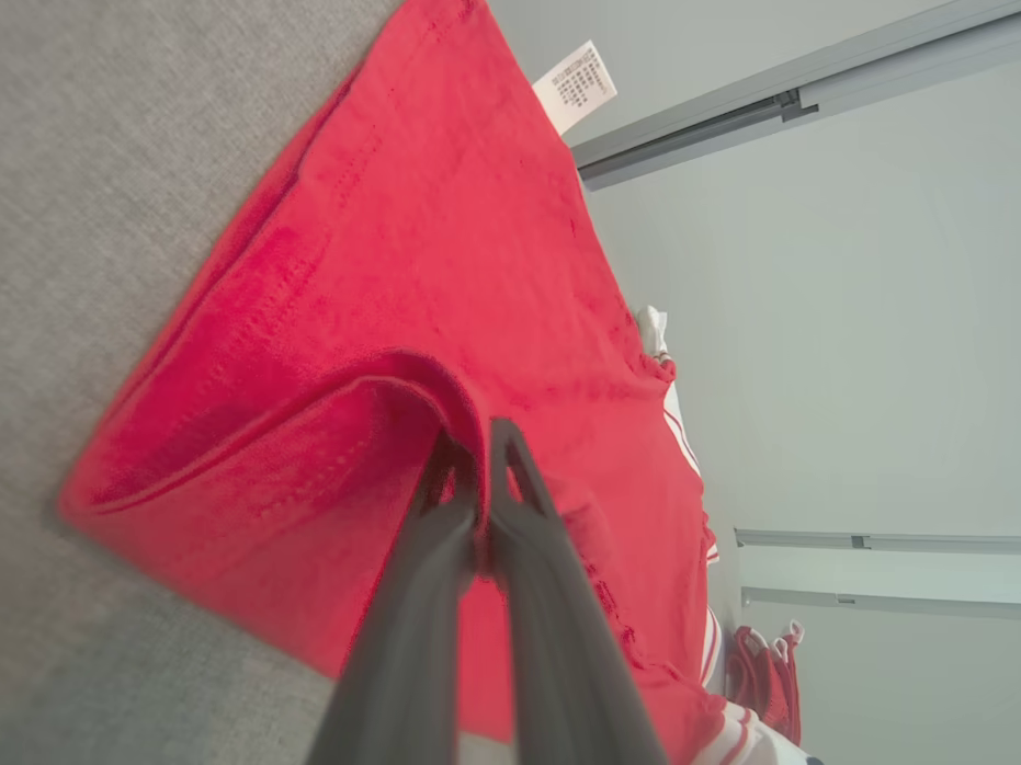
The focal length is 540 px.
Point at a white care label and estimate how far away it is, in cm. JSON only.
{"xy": [576, 89], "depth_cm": 23.5}
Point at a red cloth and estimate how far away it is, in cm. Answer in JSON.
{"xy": [400, 306], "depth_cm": 16.9}
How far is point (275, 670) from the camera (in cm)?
12.6
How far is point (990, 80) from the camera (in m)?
0.492
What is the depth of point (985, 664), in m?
0.952
